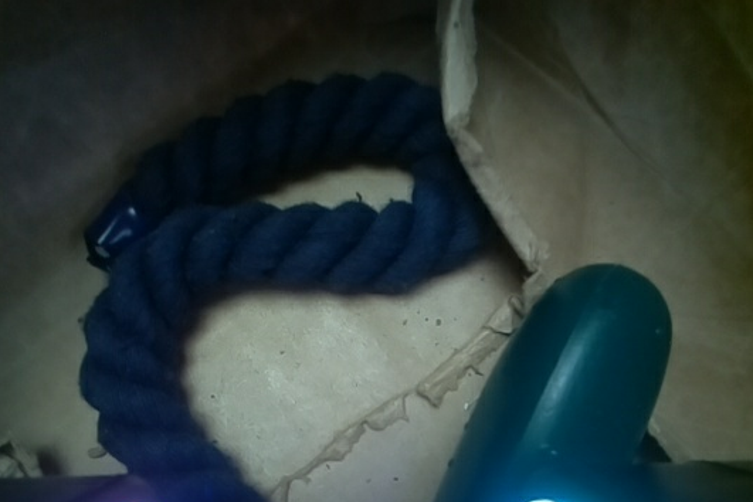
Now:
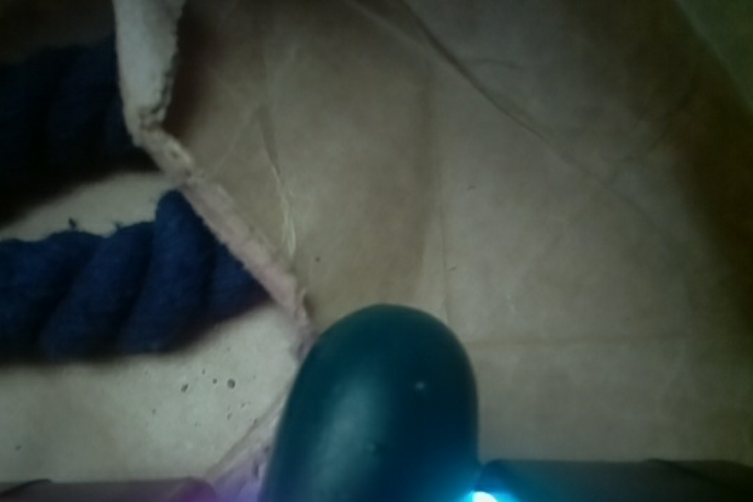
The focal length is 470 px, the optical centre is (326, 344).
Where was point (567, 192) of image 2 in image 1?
[677, 214]
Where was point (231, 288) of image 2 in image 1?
[460, 251]
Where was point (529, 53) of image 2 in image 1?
[658, 116]
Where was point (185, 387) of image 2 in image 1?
[405, 322]
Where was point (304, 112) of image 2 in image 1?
[509, 139]
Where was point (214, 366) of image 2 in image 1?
[426, 309]
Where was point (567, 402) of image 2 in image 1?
[675, 354]
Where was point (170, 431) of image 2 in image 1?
[397, 350]
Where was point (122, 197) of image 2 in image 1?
[363, 184]
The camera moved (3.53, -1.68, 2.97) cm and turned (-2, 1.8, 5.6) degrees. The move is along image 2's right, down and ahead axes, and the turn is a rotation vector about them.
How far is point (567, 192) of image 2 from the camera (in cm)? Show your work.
In image 1: (677, 214)
Lens distortion: too large to triangulate
Depth ≈ 7.4 cm
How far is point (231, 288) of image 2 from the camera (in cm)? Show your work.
In image 1: (460, 251)
Lens distortion: small
Without the rotation = (460, 251) rotated by (2, -1.8, -5.6) degrees = (435, 223)
Disparity in x = 435 − 231 = 204 px
Pixels from centre = 435 − 326 = 109 px
Depth = (focal length × move right − pixels from centre × move ahead) / disparity = (470 × 3.53 − 109 × 2.97) / 204 = (1659.1 − 323.73) / 204 = 1335.37 / 204 = 6.5 cm
